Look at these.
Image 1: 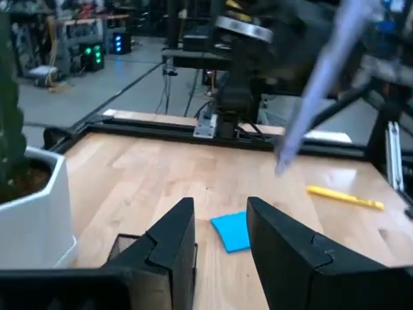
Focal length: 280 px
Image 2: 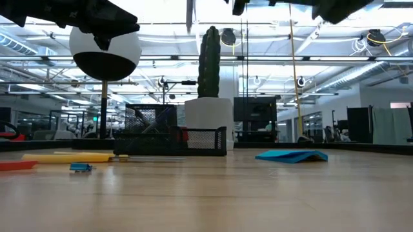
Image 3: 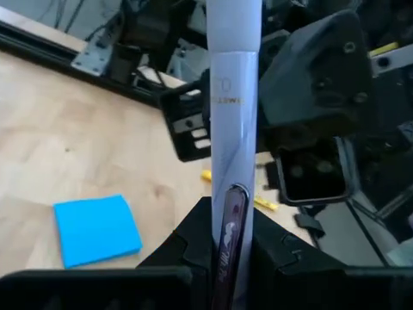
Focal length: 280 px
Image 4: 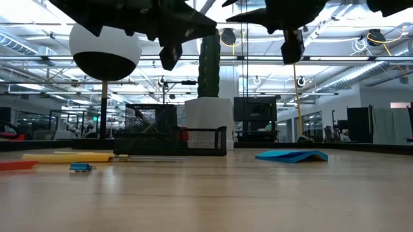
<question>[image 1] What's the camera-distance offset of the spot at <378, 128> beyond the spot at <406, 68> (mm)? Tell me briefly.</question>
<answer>About 418 mm further away.</answer>
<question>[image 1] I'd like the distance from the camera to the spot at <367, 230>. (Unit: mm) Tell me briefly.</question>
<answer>Depth: 474 mm.</answer>
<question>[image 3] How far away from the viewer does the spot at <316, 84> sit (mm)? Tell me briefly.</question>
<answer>132 mm from the camera.</answer>
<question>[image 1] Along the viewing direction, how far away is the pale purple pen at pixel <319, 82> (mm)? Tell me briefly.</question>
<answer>Roughly 181 mm from the viewpoint.</answer>
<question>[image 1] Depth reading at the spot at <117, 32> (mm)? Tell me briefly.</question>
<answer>5514 mm, roughly.</answer>
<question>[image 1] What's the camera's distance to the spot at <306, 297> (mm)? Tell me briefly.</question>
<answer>It's about 61 mm away.</answer>
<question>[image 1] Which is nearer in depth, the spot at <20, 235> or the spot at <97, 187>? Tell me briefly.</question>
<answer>That would be the spot at <20, 235>.</answer>
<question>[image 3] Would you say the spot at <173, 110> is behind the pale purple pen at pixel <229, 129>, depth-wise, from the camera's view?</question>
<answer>yes</answer>
